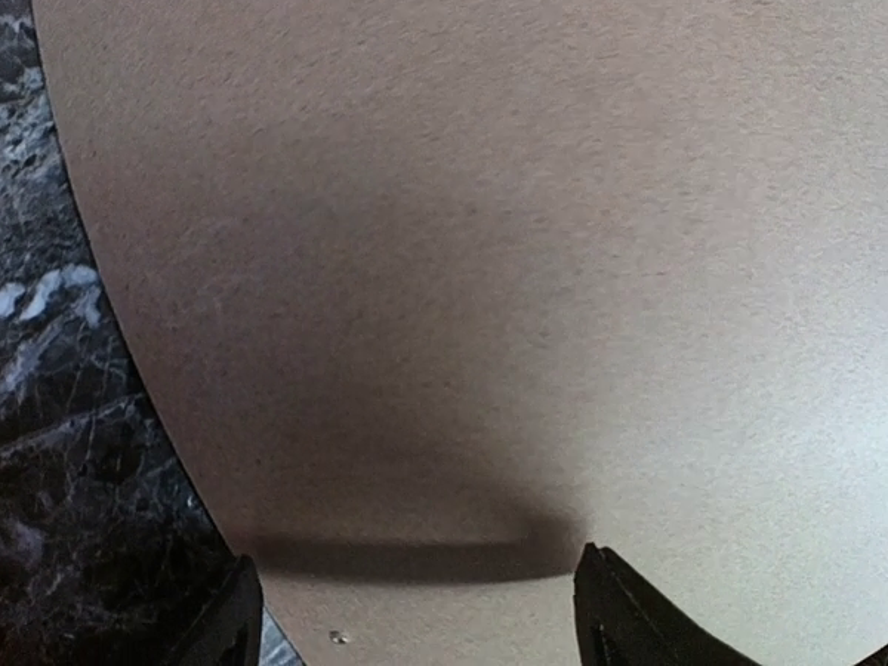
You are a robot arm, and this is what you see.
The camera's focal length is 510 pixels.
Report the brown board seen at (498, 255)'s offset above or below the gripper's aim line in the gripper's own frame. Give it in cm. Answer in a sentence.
The gripper's vertical error to the brown board seen at (498, 255), expressed in its own frame, is 5.8 centimeters up.
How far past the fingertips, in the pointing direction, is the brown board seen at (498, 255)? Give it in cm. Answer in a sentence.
Moving straight along its axis, the tool tip reaches the level of the brown board after 2.9 centimeters.
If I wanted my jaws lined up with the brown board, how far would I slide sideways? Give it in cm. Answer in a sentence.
Taken left-right from the claw, the brown board is located 1.5 centimeters right.
